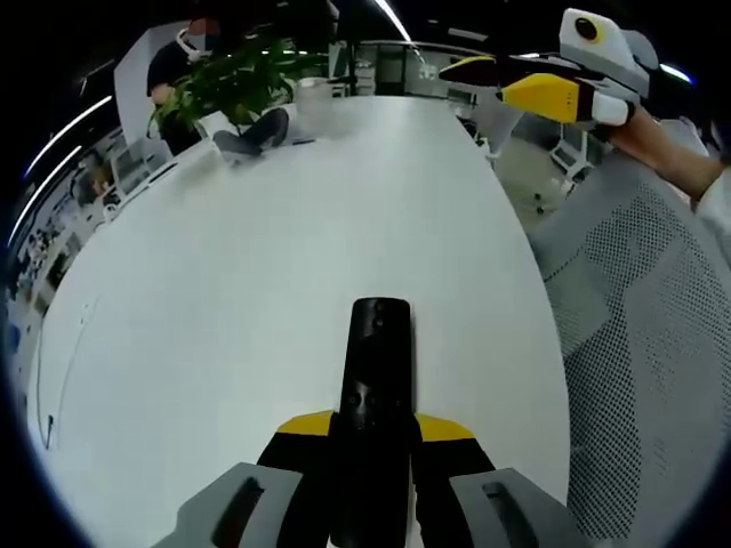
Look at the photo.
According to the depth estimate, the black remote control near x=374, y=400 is 0.110 meters from the camera.
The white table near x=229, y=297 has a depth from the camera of 0.177 meters.
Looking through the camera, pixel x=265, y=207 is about 0.260 meters away.
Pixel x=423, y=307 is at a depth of 0.171 meters.
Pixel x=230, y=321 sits 0.163 meters from the camera.
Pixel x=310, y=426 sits 0.086 meters from the camera.
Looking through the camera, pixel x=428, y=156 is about 0.355 meters away.
